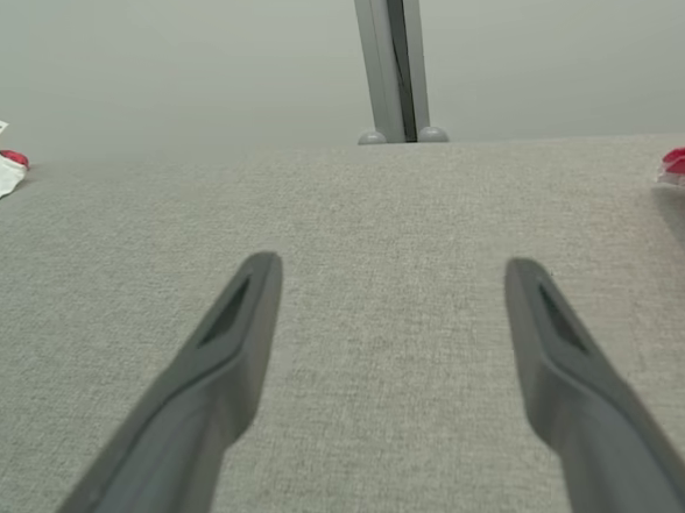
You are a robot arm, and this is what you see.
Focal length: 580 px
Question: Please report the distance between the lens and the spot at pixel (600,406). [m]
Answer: 0.072 metres.

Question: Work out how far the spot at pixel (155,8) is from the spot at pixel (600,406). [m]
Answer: 0.741 metres.

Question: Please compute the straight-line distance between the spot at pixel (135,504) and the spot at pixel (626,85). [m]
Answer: 0.682 metres.

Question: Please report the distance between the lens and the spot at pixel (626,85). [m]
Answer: 0.611 metres.

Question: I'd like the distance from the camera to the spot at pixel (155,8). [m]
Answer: 0.691 metres.

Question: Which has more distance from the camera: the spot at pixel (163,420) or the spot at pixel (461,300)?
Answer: The spot at pixel (461,300).

